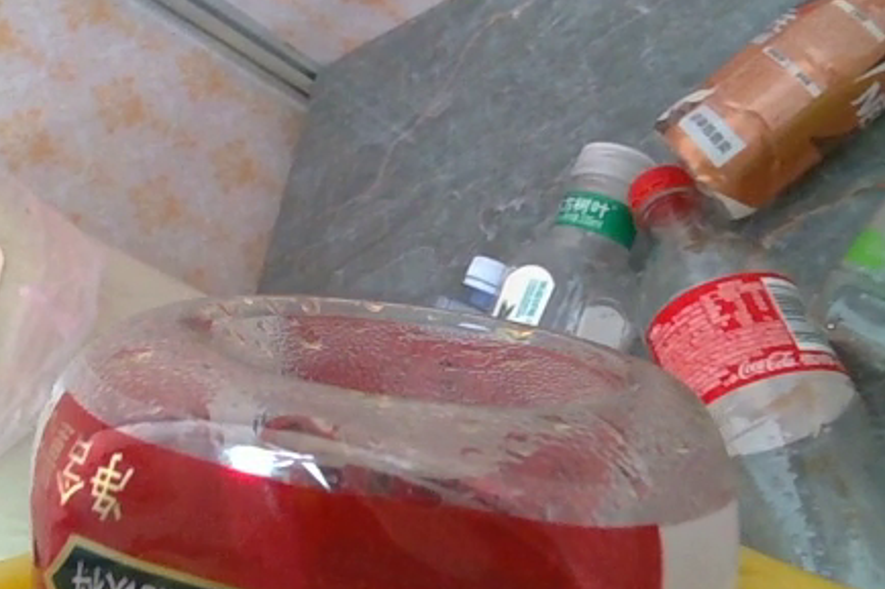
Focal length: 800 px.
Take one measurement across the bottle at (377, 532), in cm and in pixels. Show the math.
Real span ≈ 5.6 cm
Endpoints: (33, 532), (737, 532)
Span in pixels = 737 - 33 = 704 px
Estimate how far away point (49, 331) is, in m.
0.39
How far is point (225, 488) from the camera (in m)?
0.06
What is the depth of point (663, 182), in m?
0.36
